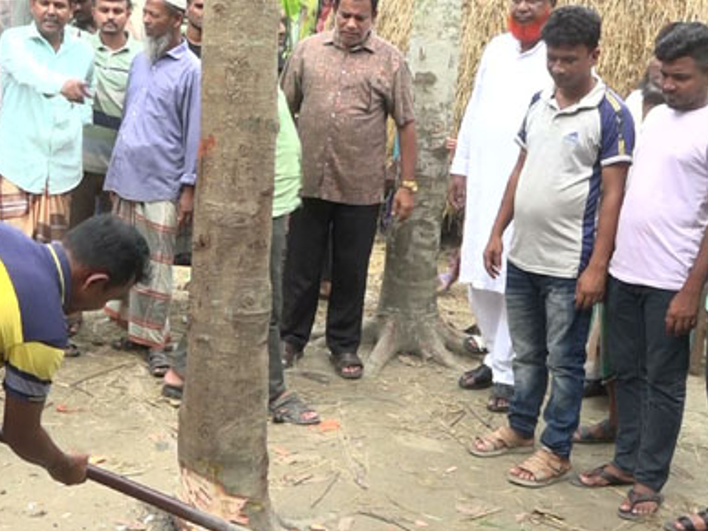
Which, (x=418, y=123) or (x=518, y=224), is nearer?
(x=518, y=224)

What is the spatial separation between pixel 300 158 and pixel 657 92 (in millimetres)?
1902

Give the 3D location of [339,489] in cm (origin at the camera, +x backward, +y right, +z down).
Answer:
(-434, -6, 95)

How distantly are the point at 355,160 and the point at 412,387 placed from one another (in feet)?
4.34

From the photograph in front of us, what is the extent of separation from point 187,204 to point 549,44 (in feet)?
6.81

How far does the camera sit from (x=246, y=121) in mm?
3218

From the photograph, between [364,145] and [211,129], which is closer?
[211,129]

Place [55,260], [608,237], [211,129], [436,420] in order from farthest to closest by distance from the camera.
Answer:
[436,420] → [608,237] → [211,129] → [55,260]

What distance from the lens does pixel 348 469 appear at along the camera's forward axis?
15.0 feet

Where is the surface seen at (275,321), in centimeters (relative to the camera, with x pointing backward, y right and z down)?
(-521, -40, 29)

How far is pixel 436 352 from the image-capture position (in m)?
6.23

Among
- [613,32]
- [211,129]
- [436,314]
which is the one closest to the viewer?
[211,129]

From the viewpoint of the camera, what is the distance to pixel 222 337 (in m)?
3.31

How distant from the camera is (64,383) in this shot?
5363 mm

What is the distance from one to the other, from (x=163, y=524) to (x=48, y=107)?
2.89m

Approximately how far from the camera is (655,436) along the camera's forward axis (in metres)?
4.35

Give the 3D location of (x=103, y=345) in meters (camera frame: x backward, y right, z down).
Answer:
(-6.01, -1.50, 0.48)

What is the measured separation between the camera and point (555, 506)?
4.39 m

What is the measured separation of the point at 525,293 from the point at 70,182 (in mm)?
2648

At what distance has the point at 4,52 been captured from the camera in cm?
552

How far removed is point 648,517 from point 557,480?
1.43 ft

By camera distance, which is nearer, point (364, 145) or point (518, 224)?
point (518, 224)

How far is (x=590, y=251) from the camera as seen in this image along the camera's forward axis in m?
4.46
